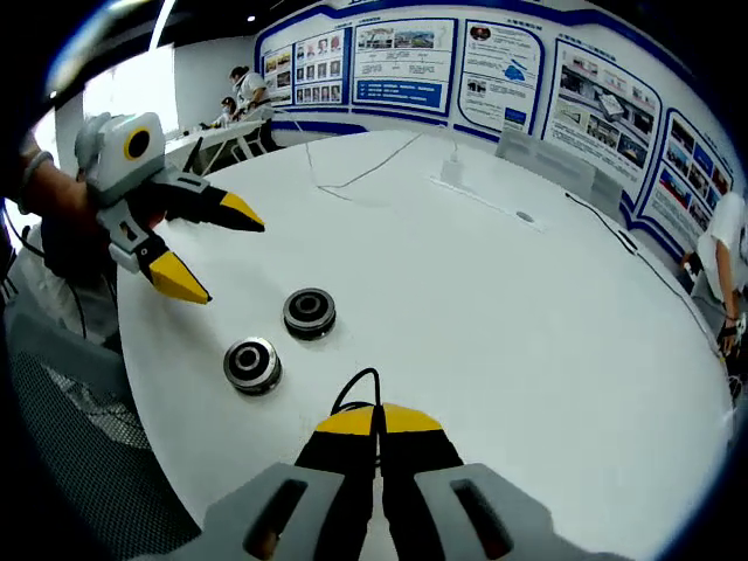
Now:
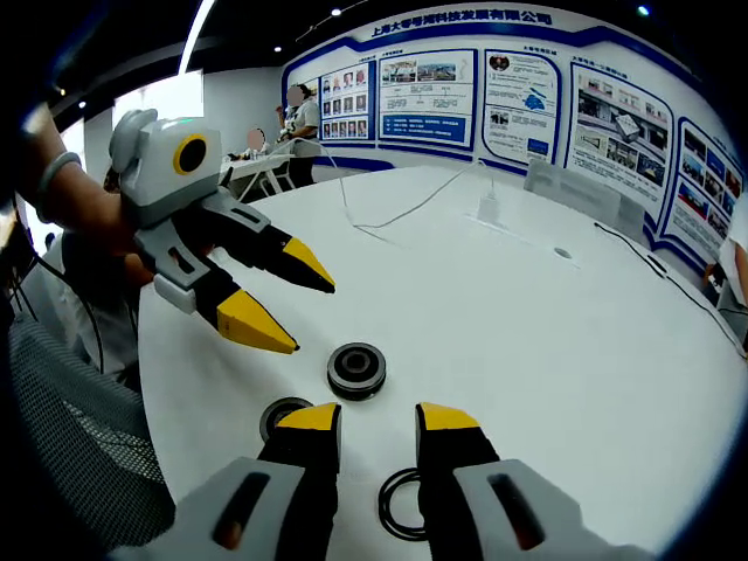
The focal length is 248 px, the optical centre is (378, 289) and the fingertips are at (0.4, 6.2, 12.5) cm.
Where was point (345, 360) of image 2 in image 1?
[298, 303]
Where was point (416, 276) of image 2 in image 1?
[372, 231]
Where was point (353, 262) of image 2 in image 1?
[313, 218]
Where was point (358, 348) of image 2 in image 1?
[310, 293]
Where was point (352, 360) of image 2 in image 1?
[304, 303]
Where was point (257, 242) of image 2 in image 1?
[200, 201]
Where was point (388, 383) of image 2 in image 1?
[338, 324]
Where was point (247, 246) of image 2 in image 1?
[192, 205]
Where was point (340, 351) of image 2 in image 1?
[295, 295]
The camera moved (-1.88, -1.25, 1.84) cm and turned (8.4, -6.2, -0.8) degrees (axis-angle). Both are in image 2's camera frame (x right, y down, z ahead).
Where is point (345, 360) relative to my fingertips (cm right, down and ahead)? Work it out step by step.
In image 1: (298, 303)
Lens distortion: too large to triangulate
Depth by eye ≈ 16.7 cm
Right of the camera ≈ -2.3 cm
Down from the camera ≈ 5.0 cm
From the fingertips = (right, down, depth) - fingertips = (-2.3, 5.0, 16.7) - (0.4, 6.2, 12.5) = (-2.7, -1.2, 4.2) cm
Would the fingertips close on that exact spot? no
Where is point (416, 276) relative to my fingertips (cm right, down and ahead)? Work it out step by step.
In image 1: (372, 231)
Lens distortion: small
Without the rotation = (372, 231) rotated by (-8.4, 6.2, 0.8) degrees = (399, 268)
Disparity in x = 399 - 416 = -17 px
Pixels from centre = 399 - 378 = 21 px
Depth = (focal length · move right - pixels from centre · move ahead) / disparity = (248 · (-1.88) - 21 · 1.84) / (-17) = (-466.24 - 38.64) / (-17) = -504.88 / (-17) = 29.7 cm
Right of the camera = (x - centre x) · depth / focal length = (416 - 378) · 29.7 / 248 = 4.6 cm
Down from the camera = (y - centre y) · depth / focal length = (276 - 289) · 29.7 / 248 = -1.6 cm
From the fingertips = (right, down, depth) - fingertips = (4.6, -1.6, 29.7) - (0.4, 6.2, 12.5) = (4.2, -7.8, 17.2) cm
Would the fingertips close on that exact spot? no
